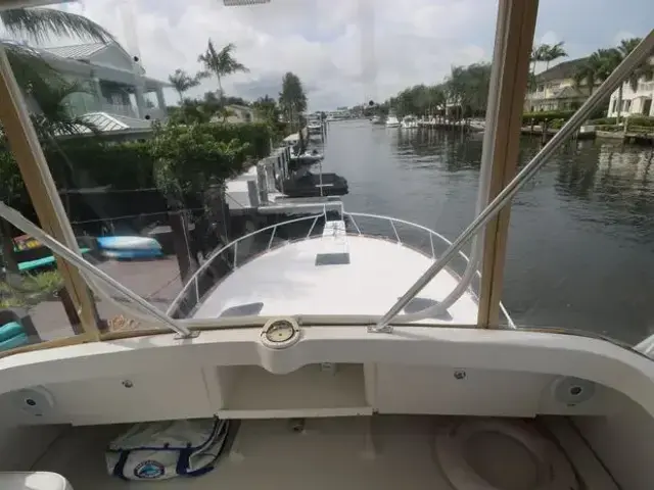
- what depth is the blue and white cooler bag at (167, 449) at
a. 3.66 m
b. 1.69 m
c. 7.94 m
- b
- Depth of pixel (150, 270) minus depth of the compass on dashboard at (280, 333)?
a. 0.81 m
b. 0.29 m
c. 0.48 m
- b
- So how far away from us is pixel (532, 13) in this picture?
a. 10.02 m
b. 4.71 m
c. 1.04 m
d. 2.21 m
- c
- Distance of pixel (151, 342) from the lens?
a. 1.49 m
b. 3.24 m
c. 0.69 m
- a
